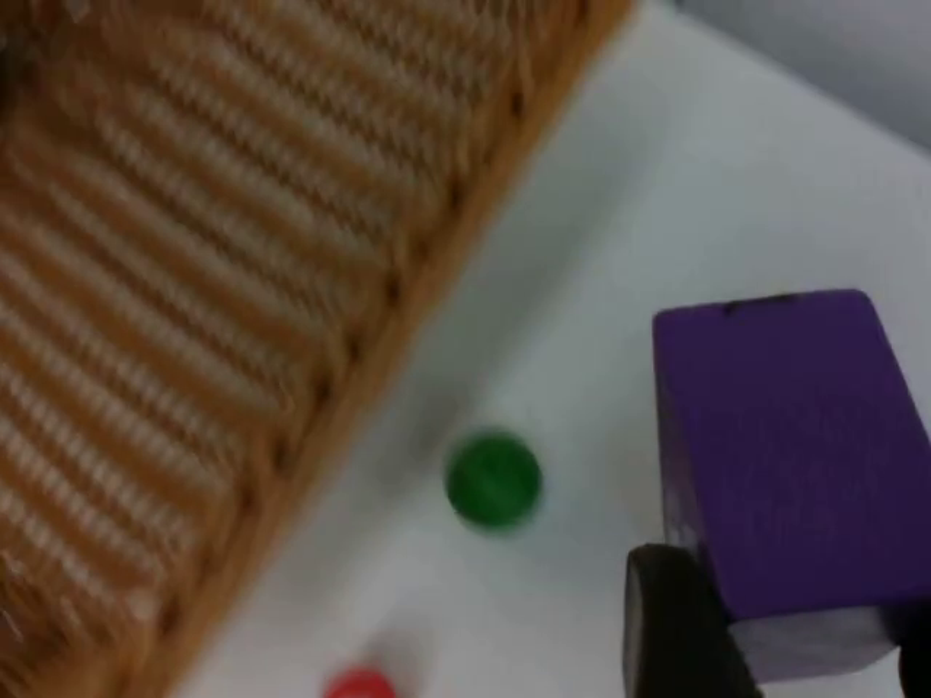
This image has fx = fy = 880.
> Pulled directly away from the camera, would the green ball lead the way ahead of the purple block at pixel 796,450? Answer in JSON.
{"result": "yes"}
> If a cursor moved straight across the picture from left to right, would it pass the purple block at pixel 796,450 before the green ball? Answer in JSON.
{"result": "no"}
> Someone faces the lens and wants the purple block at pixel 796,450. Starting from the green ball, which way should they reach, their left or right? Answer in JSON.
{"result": "left"}
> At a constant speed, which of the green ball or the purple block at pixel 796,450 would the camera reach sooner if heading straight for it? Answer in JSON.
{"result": "the purple block"}
